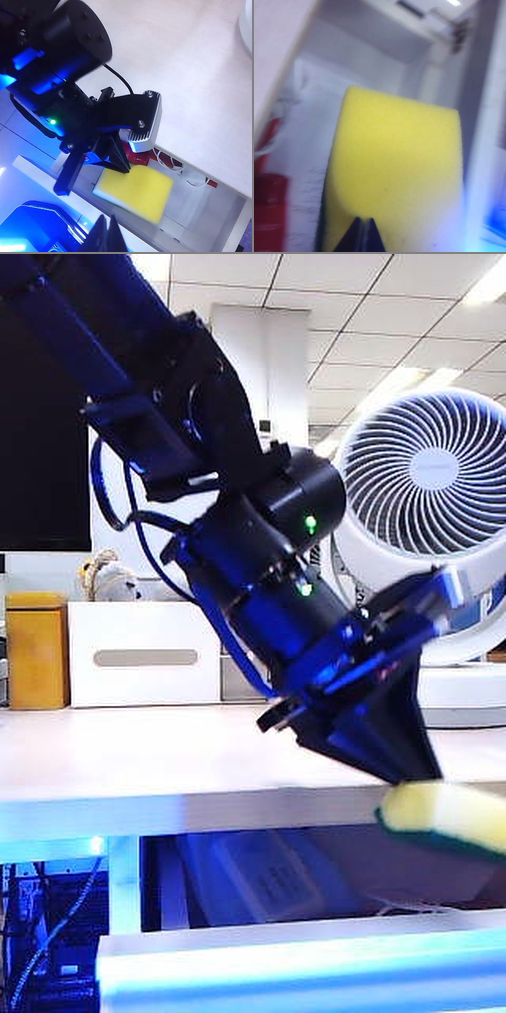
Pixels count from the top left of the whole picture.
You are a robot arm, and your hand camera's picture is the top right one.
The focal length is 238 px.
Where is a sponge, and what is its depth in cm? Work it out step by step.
Pixel: (393, 168)
Opposite edges: (327, 167), (461, 194)
Apparent span = sqrt((461 - 327)^2 + (194 - 167)^2) = 137 px
Physical span ≈ 6.5 cm
Distance from the camera = focal length * physical span / apparent span = 238 * 6.5 / 137 = 11.3 cm
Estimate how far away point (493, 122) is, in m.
0.180
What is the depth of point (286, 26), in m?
0.103
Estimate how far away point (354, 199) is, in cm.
9.7
